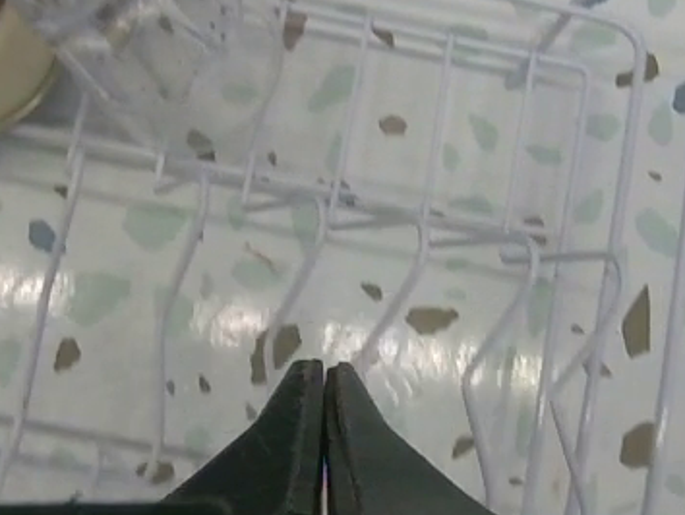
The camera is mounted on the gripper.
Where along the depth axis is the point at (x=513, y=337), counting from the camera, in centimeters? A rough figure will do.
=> 28 cm.
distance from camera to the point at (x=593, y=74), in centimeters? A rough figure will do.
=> 30 cm.
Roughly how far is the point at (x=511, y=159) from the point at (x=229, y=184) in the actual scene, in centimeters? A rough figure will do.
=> 11 cm.
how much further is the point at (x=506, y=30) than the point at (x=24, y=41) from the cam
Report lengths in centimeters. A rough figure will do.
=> 8 cm.
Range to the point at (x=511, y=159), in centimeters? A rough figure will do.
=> 29 cm.
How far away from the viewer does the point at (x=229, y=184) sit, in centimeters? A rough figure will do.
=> 28 cm.
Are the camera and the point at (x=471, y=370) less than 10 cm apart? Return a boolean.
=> False
